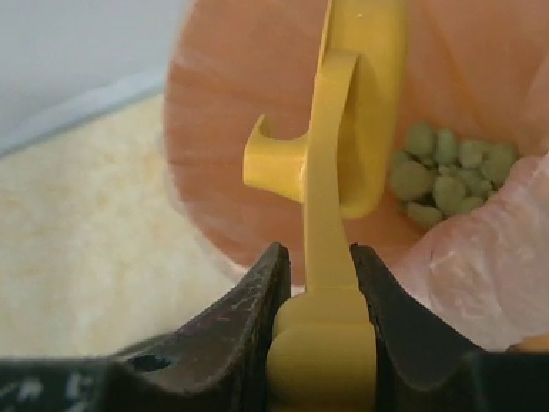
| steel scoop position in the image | no steel scoop in view |
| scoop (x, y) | (361, 74) |
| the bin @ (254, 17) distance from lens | 35.0 centimeters |
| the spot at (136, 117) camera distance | 73.3 centimeters |
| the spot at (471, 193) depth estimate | 44.1 centimeters |
